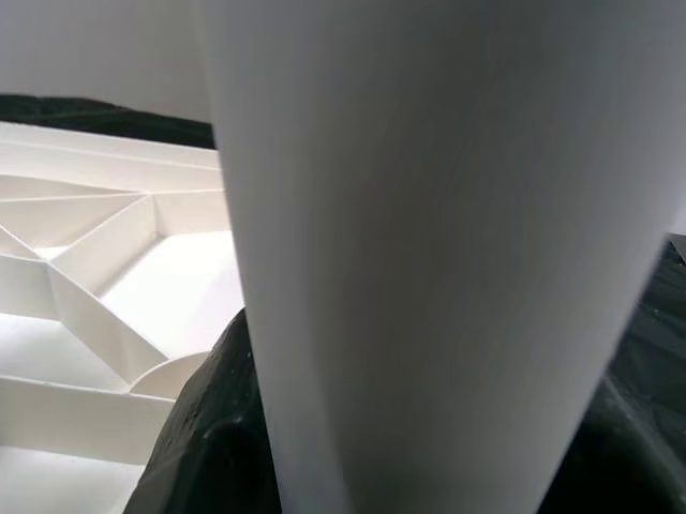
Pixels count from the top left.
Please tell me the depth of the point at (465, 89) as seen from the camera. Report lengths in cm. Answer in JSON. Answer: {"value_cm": 4.1}
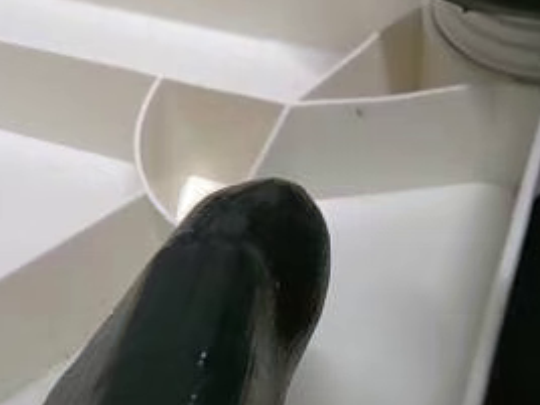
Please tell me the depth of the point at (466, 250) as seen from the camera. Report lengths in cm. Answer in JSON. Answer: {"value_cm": 17.8}
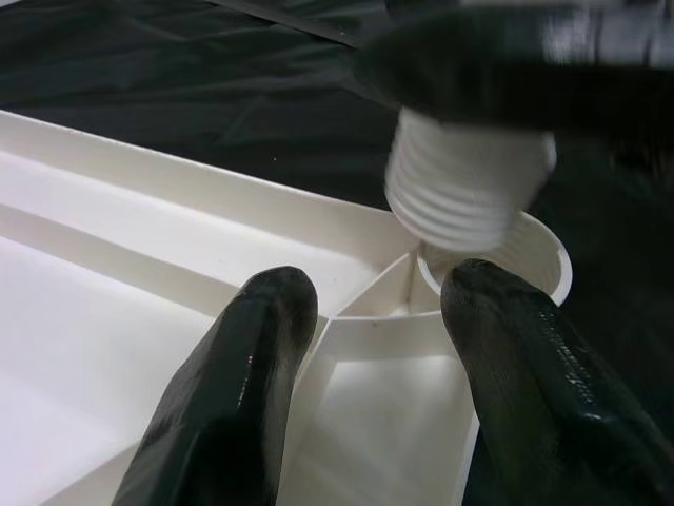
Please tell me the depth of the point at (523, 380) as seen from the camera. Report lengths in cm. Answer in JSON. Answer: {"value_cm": 6.4}
